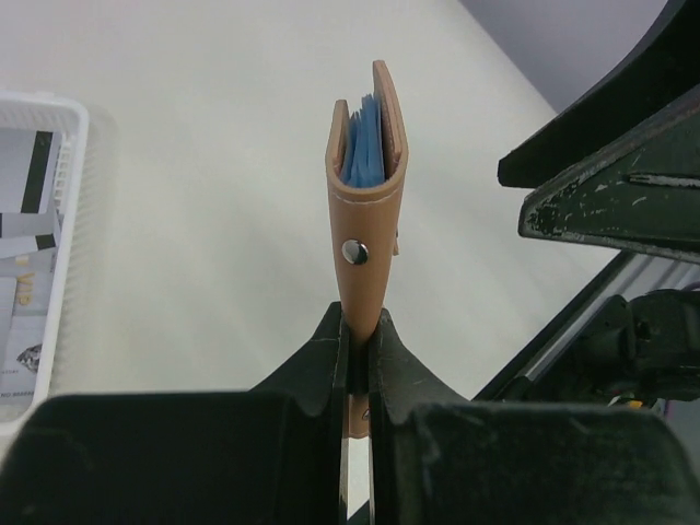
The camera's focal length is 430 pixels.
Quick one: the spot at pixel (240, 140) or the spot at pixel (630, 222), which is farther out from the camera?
the spot at pixel (240, 140)
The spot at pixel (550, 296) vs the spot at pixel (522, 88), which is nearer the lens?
the spot at pixel (550, 296)
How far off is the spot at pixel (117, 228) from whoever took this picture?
around 0.377 m
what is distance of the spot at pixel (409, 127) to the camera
around 0.521 m
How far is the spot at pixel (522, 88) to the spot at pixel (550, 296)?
around 0.318 m
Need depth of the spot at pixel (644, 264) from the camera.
around 0.551 m
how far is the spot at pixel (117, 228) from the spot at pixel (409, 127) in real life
around 0.340 m
